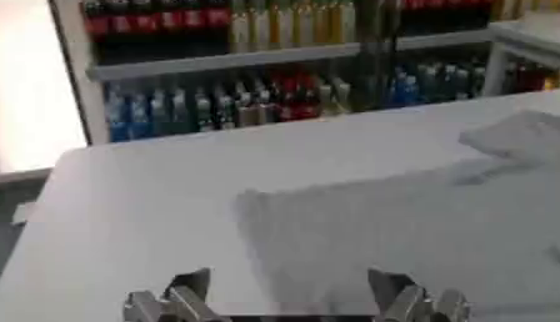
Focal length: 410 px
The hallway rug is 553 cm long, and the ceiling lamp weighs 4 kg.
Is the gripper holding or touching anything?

The gripper's fingers are open and don't appear to be holding anything.

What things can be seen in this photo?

White table, light grey cloth, shelves of bottled drinks, gripper fingers

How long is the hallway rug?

The hallway rug is 553 cm long.

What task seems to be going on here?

Probably folding or spreading out a cloth

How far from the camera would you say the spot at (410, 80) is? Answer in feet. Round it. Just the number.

5

